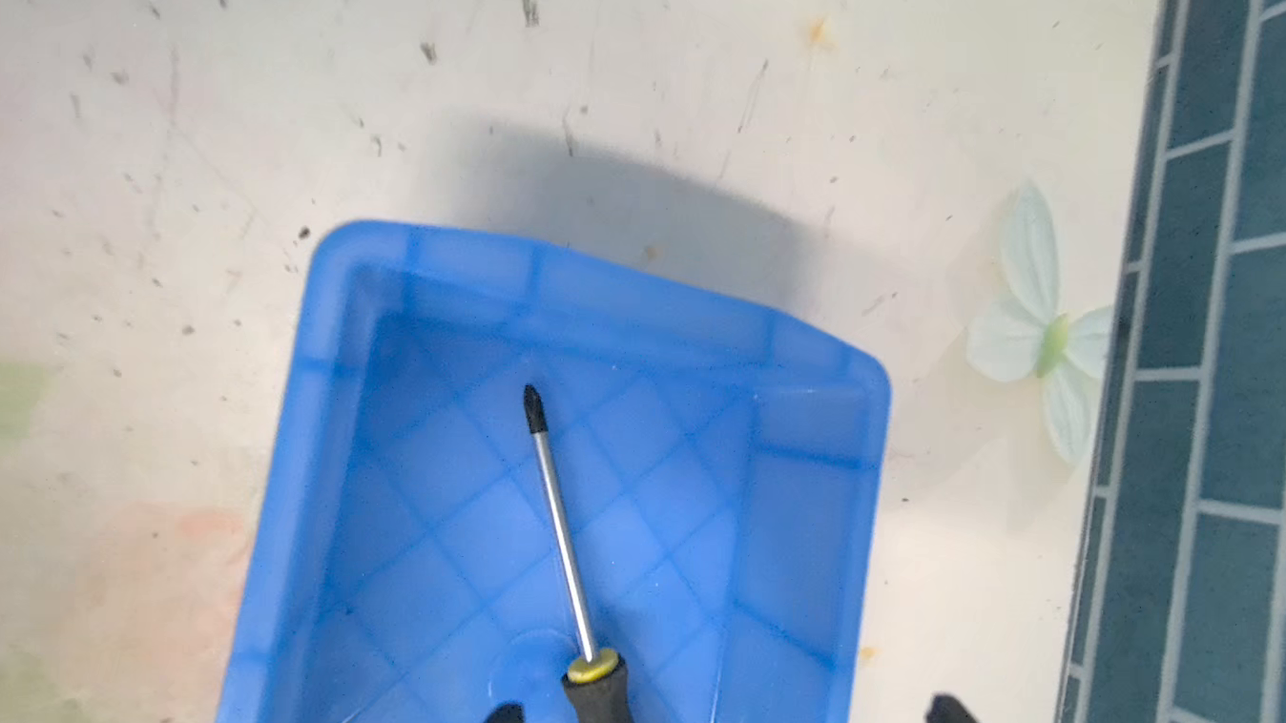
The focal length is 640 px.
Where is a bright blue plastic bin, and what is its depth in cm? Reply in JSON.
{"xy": [716, 413], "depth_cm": 21.0}
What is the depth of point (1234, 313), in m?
0.322
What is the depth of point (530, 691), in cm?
18.3
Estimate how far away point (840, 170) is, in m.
0.240
